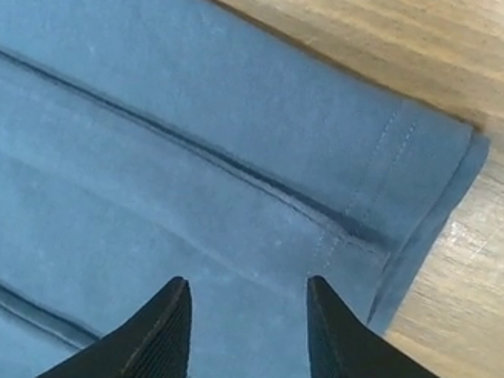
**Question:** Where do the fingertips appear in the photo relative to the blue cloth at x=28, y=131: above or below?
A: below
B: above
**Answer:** A: below

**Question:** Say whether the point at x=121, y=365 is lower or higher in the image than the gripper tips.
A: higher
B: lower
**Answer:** B: lower

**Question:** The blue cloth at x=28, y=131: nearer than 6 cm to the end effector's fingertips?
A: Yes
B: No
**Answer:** B: No

